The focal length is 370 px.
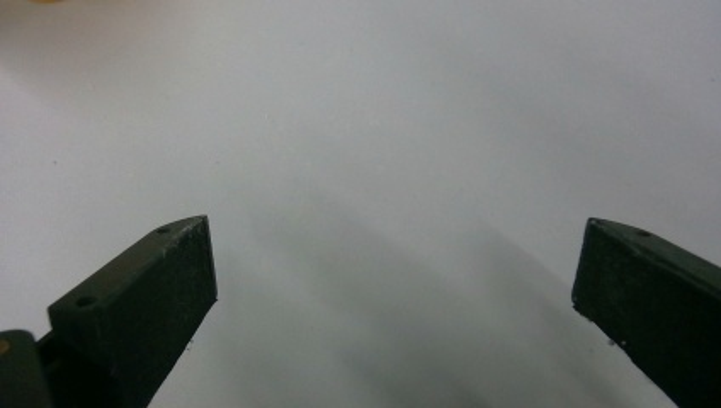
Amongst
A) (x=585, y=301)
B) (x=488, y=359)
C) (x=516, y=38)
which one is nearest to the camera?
(x=585, y=301)

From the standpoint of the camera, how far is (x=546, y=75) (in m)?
0.134

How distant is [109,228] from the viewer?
0.414 feet

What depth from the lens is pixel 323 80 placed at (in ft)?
0.444

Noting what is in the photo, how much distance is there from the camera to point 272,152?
130 millimetres

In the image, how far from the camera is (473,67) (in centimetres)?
13.5

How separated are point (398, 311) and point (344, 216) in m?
0.036

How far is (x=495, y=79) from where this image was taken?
0.441 feet

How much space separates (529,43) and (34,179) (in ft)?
0.609

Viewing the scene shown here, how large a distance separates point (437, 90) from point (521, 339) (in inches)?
3.50

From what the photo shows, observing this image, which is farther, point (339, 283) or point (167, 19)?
point (167, 19)

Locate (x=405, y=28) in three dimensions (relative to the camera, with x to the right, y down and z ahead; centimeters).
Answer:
(1.7, -6.6, 13.9)

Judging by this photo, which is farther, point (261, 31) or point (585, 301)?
point (261, 31)

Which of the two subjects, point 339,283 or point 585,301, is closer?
point 585,301

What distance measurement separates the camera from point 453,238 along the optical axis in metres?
0.124

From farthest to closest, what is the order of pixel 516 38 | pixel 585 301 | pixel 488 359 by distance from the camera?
pixel 516 38, pixel 488 359, pixel 585 301

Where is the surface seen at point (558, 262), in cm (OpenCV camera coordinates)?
(6.6, 2.0, 12.2)

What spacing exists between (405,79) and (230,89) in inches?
2.53

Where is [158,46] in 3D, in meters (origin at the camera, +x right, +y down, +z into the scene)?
(-0.076, -0.060, 0.140)

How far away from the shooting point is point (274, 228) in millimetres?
125

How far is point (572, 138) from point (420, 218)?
0.061 m

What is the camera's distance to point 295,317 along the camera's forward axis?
4.71 inches

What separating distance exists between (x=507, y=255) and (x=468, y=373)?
4.0cm
